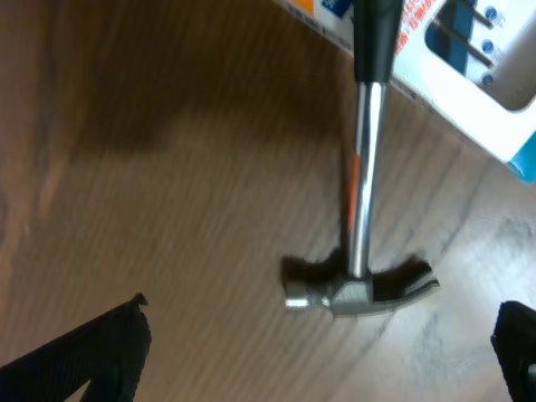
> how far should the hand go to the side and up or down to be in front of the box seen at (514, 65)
0.072 metres to the right, 0.061 metres up
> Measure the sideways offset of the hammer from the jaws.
0.007 metres to the right
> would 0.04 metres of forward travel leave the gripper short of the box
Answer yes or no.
yes
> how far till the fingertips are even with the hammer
approx. 0.061 metres
